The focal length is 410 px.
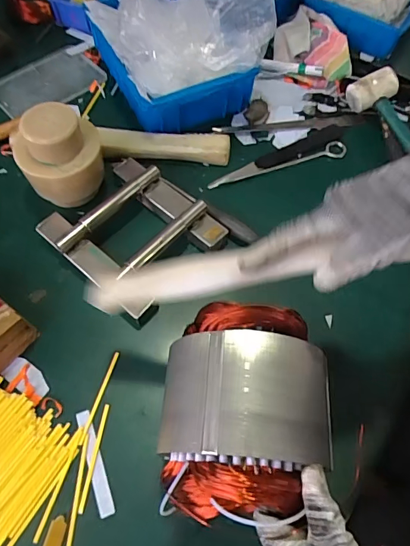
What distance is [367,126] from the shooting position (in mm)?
692

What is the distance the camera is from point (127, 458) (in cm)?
44.6

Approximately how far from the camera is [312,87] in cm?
71.6

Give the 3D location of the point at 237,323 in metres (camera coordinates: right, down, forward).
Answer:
(0.029, 0.046, 0.378)

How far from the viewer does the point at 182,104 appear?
2.001ft

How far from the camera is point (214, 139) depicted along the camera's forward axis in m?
0.631

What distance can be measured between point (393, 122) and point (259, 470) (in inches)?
22.72

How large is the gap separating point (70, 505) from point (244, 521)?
21.7 centimetres

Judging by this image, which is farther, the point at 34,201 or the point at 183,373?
the point at 34,201

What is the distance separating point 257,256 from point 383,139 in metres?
0.468

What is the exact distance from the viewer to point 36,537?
41.3 cm

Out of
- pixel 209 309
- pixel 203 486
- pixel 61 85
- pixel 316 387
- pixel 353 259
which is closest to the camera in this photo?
pixel 353 259

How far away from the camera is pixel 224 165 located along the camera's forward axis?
2.089ft

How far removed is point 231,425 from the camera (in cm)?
32.3

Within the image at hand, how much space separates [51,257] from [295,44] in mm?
527

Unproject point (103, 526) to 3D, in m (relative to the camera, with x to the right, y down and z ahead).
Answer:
(-0.103, 0.257, 0.419)

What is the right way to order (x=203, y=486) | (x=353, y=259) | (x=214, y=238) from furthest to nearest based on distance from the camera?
1. (x=214, y=238)
2. (x=203, y=486)
3. (x=353, y=259)

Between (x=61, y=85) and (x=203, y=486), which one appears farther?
(x=61, y=85)

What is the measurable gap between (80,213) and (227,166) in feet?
0.762

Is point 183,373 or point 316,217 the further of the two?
point 183,373

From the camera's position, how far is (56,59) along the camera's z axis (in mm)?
716

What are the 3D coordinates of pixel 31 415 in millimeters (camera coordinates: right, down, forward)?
(-195, 160, 461)

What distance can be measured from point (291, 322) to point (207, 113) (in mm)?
414
